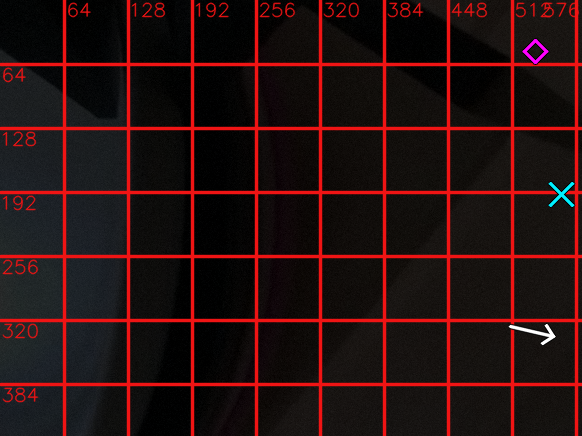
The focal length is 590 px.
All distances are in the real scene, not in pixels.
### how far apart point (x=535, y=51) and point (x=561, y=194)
Approximately 6.2 centimeters.

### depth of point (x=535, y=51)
Approximately 26.8 centimeters.

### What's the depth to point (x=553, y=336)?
Approximately 26.6 centimeters.

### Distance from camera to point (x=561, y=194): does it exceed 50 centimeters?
No.

